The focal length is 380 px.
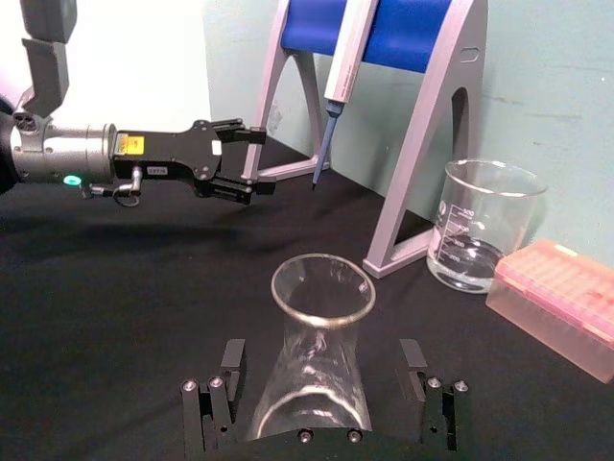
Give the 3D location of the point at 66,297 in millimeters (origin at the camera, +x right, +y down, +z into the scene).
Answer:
(-228, 64, 359)

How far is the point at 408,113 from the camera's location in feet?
1.69

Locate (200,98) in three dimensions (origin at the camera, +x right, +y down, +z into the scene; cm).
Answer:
(-29.3, -37.2, 105.8)

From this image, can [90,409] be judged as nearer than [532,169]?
Yes

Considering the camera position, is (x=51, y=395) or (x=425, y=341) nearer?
(x=51, y=395)

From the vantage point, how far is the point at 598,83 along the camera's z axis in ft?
1.09

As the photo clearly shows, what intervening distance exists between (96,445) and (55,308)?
0.16 metres

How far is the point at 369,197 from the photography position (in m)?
0.59

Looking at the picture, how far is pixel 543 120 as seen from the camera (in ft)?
1.24

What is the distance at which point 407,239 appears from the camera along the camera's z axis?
0.48 m

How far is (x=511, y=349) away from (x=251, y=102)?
73.8cm

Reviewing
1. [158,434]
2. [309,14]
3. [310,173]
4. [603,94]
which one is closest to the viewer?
[158,434]

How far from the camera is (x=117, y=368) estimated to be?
29.2 centimetres

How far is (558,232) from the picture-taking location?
0.39 metres

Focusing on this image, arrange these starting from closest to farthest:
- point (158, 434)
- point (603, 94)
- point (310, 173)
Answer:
point (158, 434)
point (603, 94)
point (310, 173)

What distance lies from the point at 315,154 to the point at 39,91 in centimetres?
45.5

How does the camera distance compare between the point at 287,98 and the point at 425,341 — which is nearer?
the point at 425,341

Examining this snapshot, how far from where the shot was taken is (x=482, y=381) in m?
0.30

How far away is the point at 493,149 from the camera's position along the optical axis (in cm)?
42.8

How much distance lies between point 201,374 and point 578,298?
0.32 meters

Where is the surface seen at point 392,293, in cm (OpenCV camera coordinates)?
(9.1, 6.5, 39.0)

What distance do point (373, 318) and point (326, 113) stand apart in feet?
1.33

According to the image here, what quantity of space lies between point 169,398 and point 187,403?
168 mm
